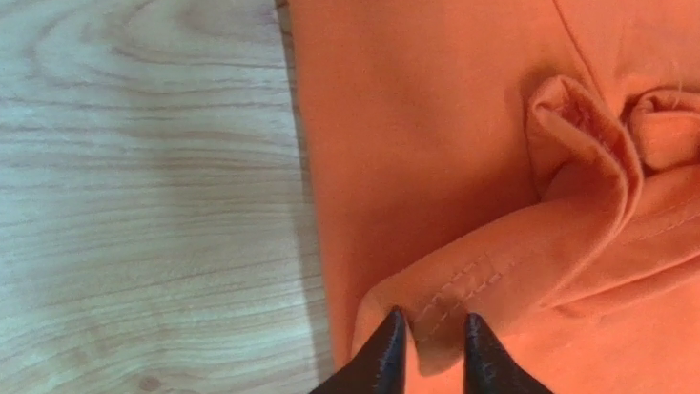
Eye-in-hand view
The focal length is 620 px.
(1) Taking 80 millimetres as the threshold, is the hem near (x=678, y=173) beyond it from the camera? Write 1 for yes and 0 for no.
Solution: 1
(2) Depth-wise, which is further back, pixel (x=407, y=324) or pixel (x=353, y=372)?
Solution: pixel (x=407, y=324)
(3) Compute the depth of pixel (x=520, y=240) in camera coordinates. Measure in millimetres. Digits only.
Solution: 167
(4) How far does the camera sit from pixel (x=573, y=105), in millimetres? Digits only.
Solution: 184
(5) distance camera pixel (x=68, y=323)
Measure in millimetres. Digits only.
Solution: 175
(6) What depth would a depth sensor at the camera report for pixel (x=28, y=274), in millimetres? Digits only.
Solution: 169
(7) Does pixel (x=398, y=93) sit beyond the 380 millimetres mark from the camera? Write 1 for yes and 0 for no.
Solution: 0
